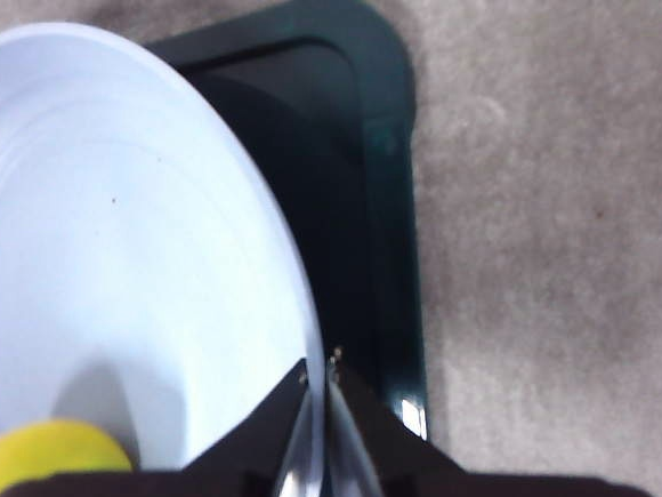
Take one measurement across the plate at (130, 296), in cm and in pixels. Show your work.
True span ≈ 13.3 cm
Edges: (135, 45), (135, 458)
Span in the image = 458 − 45 = 413 px
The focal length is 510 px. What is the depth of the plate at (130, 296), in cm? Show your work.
Distance from the camera = focal length × true span ÷ span in the image = 510 × 13.3 ÷ 413 = 16.4 cm
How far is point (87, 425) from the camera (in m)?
0.174
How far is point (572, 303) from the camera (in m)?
0.129
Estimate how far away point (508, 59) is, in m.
0.128
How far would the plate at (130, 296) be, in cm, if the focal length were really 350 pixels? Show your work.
Distance from the camera = focal length × true span ÷ span in the image = 350 × 13.3 ÷ 413 = 11.3 cm
